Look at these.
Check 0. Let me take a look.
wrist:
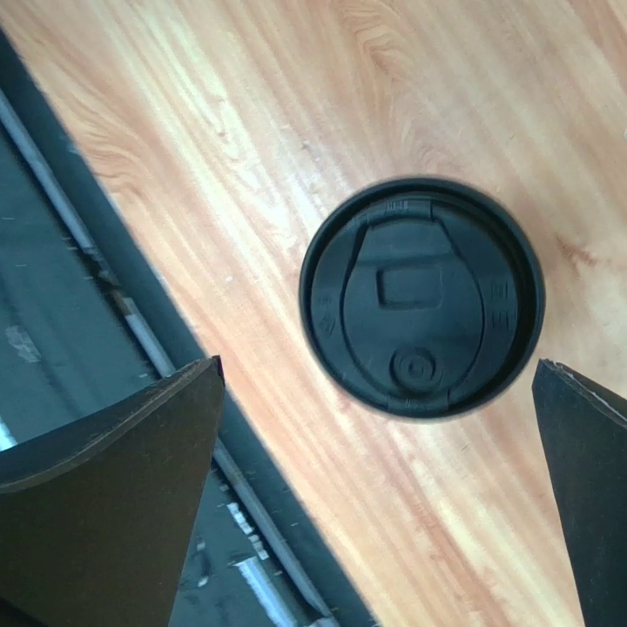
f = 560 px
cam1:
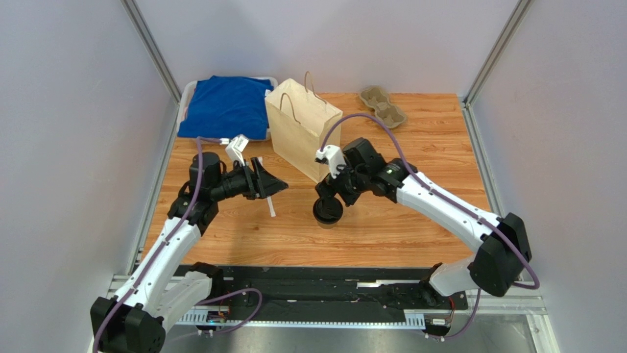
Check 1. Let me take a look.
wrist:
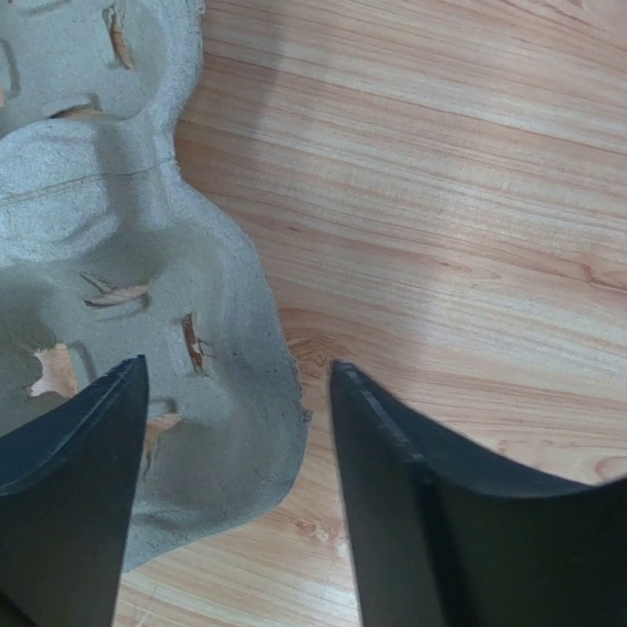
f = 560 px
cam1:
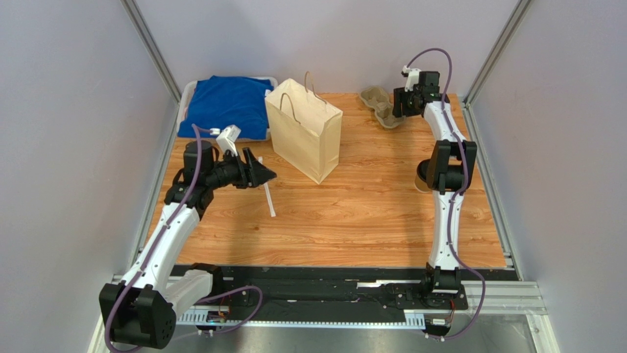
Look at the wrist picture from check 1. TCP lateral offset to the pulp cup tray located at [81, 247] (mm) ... left: 43
